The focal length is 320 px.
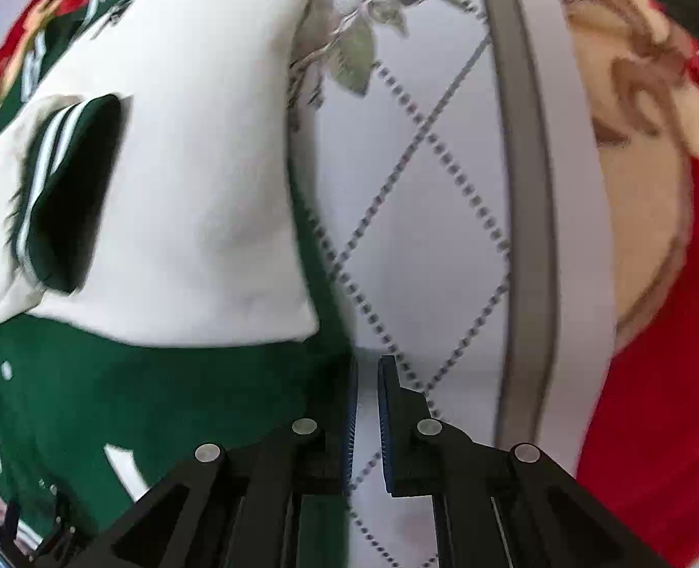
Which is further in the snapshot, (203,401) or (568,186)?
(203,401)

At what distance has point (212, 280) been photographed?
109 mm

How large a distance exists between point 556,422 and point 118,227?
0.207 m

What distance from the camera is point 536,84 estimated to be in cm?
8.3

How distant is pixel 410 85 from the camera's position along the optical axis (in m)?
0.099

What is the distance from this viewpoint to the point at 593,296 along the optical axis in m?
0.088

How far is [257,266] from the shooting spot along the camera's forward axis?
0.373 ft

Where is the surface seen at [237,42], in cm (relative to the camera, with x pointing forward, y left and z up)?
(10.2, 5.3, 10.8)

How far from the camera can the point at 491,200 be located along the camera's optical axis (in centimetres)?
9.4

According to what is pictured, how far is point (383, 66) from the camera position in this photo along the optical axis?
10.1 centimetres

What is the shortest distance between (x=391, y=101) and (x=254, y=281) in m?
0.086

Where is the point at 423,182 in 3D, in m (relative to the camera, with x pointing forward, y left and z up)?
(0.103, -0.026, 0.036)

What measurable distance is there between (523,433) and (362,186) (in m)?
0.113

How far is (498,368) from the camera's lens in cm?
9.9

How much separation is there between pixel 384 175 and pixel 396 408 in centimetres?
7.9
